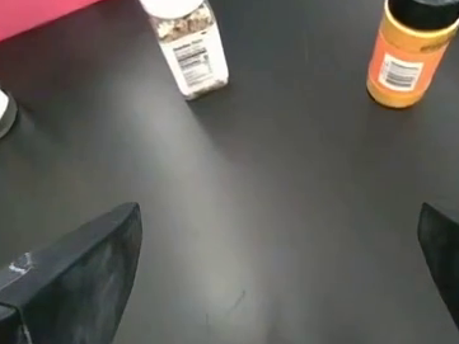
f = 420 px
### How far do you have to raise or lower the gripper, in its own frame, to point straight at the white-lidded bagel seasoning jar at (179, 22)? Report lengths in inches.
up by 1.6

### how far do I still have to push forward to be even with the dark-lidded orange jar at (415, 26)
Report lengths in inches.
6.3

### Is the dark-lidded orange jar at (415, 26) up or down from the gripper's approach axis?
up

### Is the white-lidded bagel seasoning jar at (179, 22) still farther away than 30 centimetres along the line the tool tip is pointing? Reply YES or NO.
NO.

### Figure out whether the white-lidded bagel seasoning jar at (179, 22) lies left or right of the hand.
left

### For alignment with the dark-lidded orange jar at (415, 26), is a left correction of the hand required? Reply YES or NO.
NO.

